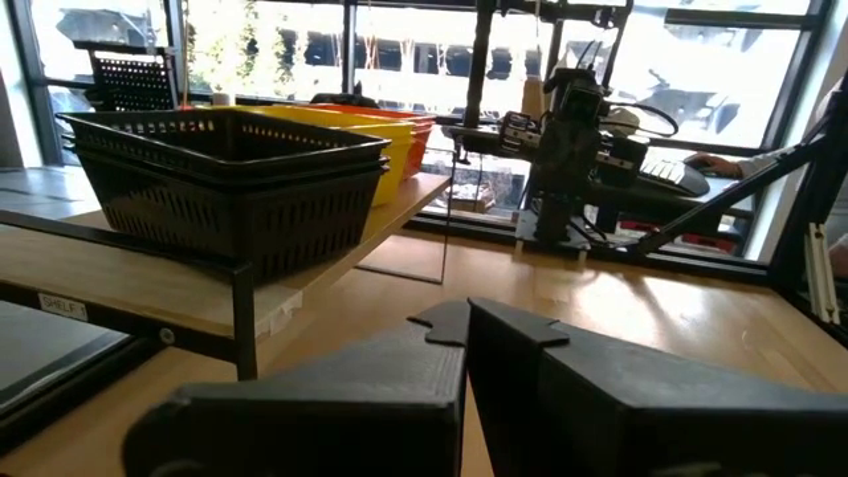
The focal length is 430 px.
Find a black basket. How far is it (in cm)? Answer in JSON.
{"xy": [219, 146], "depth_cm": 32.9}
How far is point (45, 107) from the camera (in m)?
3.341
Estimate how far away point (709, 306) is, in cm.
60.3
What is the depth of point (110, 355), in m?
0.352
